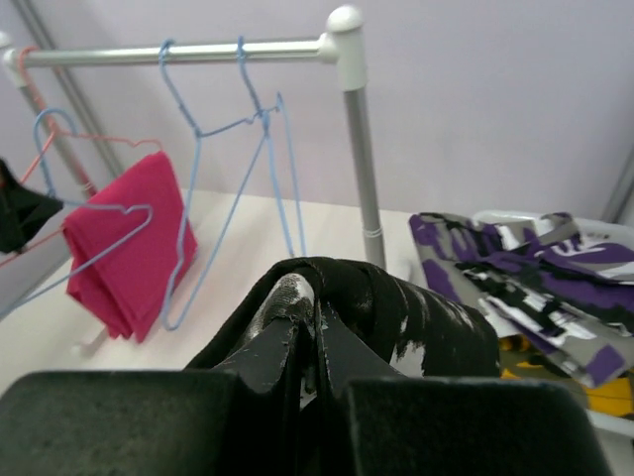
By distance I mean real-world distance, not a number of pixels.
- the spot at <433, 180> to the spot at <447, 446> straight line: 818 mm
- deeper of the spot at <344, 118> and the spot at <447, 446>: the spot at <344, 118>
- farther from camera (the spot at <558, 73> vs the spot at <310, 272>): the spot at <558, 73>
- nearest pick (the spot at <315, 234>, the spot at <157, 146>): the spot at <315, 234>
